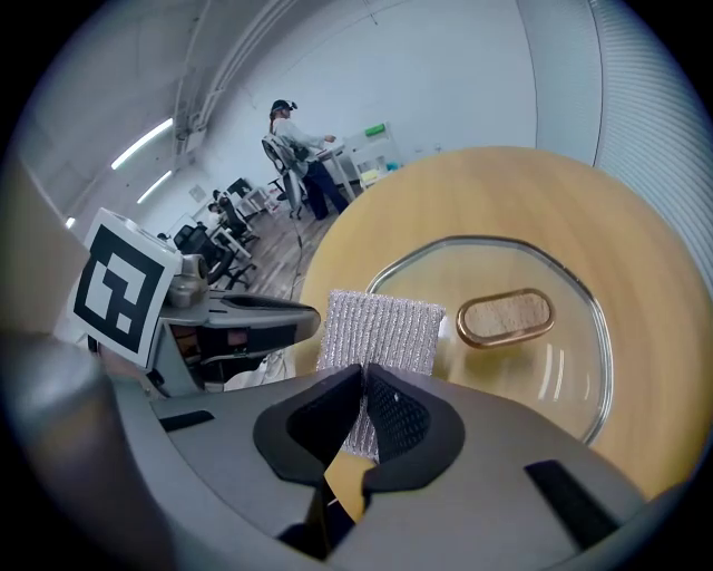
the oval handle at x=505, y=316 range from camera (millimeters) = 93
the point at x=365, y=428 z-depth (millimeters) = 105
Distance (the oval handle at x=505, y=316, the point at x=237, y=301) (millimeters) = 220
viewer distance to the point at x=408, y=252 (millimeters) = 256
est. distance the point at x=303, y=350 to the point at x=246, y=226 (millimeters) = 3781
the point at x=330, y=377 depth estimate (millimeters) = 85
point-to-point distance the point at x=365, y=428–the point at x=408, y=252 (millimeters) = 230
